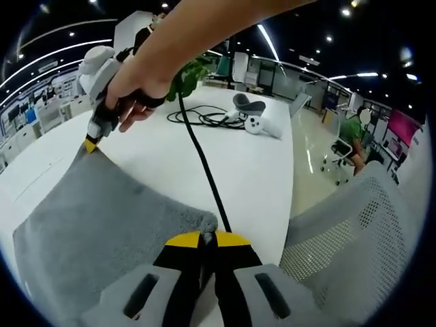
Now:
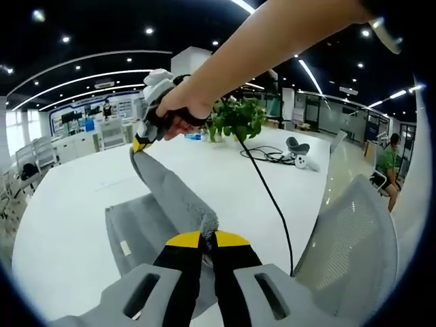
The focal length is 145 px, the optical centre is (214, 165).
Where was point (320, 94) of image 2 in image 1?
[276, 60]
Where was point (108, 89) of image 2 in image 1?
[52, 70]
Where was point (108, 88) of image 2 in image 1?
[52, 69]
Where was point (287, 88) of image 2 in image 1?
[241, 52]
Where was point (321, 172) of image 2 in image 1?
[284, 140]
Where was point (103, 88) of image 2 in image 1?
[47, 71]
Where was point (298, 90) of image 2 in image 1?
[253, 55]
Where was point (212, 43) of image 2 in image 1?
[162, 5]
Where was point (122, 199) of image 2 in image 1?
out of view
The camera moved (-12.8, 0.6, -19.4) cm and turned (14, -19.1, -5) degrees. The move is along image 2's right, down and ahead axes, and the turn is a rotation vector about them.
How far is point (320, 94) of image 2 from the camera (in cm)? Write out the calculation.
Match in image 1: (276, 60)
Lens distortion: too large to triangulate
Estimated depth ≈ 478.5 cm
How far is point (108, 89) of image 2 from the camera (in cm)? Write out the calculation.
Match in image 1: (52, 70)
Lens distortion: too large to triangulate
Estimated depth ≈ 443.1 cm
